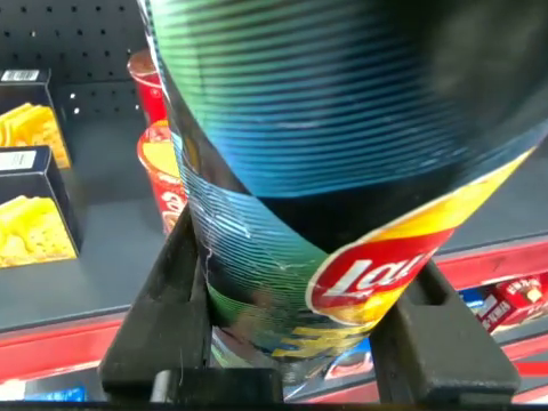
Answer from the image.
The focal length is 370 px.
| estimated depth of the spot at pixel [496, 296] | 30 inches |
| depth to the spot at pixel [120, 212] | 15 inches |
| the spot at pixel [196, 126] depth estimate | 2 inches |
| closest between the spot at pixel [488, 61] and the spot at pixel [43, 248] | the spot at pixel [488, 61] |
